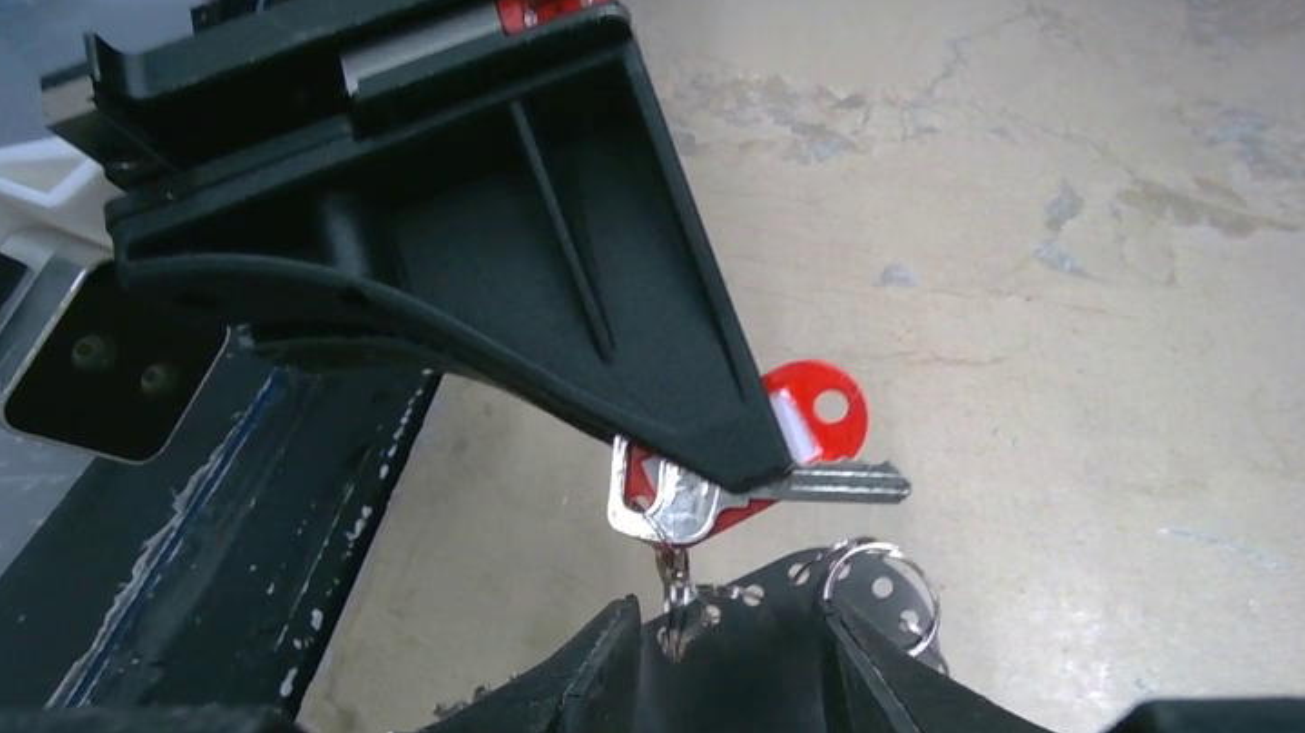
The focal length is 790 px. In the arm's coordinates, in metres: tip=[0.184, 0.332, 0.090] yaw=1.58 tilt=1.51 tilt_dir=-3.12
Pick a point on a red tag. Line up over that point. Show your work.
Red tag: at (812, 390)
Spot straight below the gripper: (728, 582)
Offset right in the picture ≈ 0.016 m
Offset up in the picture ≈ 0.025 m
Picture right, in the arm's axes = (cos(yaw), sin(yaw)) = (cos(1.58), sin(1.58)) = (-0.009, 1.000)
Picture up, in the arm's axes = (-sin(yaw), cos(yaw)) = (-1.000, -0.009)
Move = offset right × picture right + offset up × picture up = 0.016 × (-0.009, 1.000) + 0.025 × (-1.000, -0.009) = (-0.025, 0.016) m
New position = tip + move = (0.184, 0.332) + (-0.025, 0.016) = (0.159, 0.348) m
Length of the move = √((-0.025)² + 0.016²) = 0.030 m
Already lined up (within 0.02 m)? 0.030 ≥ 0.02, so no
